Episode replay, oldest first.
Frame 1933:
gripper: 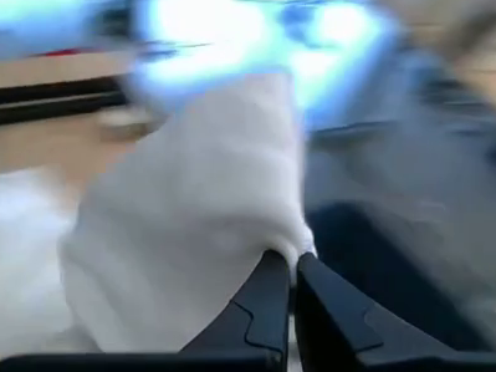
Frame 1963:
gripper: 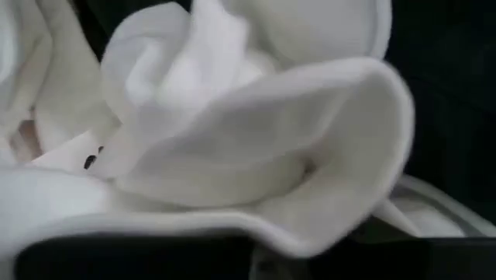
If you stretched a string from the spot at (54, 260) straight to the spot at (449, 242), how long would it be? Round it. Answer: 6 centimeters
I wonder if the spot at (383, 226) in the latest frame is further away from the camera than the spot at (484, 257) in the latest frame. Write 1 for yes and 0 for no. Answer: 1
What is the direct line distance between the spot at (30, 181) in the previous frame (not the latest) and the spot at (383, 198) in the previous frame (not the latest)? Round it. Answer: 193 centimeters
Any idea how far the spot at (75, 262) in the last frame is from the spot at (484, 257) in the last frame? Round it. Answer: 6 centimeters
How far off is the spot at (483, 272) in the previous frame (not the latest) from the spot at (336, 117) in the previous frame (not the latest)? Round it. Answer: 124 centimeters
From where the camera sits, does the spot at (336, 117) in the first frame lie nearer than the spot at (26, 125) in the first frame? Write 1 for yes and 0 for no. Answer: 0
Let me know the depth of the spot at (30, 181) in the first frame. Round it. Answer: 55 centimeters
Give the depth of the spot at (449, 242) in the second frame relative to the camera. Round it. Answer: 3 centimeters
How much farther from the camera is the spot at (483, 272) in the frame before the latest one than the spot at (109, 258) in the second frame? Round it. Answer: 197 centimeters
